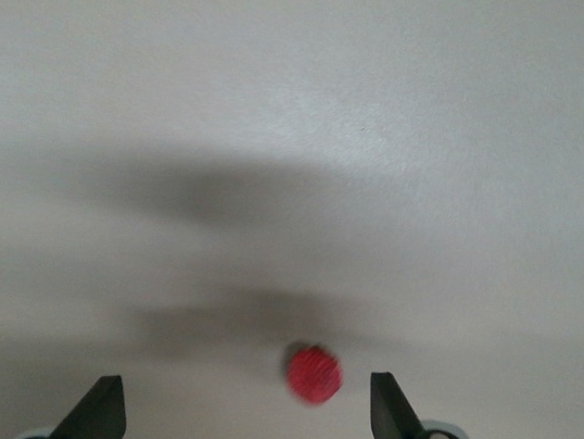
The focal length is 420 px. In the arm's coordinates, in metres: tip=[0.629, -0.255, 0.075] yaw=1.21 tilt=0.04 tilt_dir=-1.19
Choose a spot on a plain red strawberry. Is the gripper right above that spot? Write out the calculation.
Plain red strawberry: pixel (314, 373)
Going straight down, the gripper lands at: (260, 314)
Error right in the image ≈ 0.031 m
Error up in the image ≈ -0.030 m
Image right, in the arm's axes = (cos(yaw), sin(yaw)) = (cos(1.21), sin(1.21)) = (0.353, 0.936)
Image up, in the arm's axes = (-sin(yaw), cos(yaw)) = (-0.936, 0.353)
Move = error right × image right + error up × image up = 0.031 × (0.353, 0.936) + (-0.030) × (-0.936, 0.353) = (0.039, 0.018) m
Target = tip + move = (0.629, -0.255) + (0.039, 0.018) = (0.668, -0.237) m
Length of the move = √(0.039² + 0.018²) = 0.043 m
Lined up (within 0.02 m)? 0.043 ≥ 0.02, so no
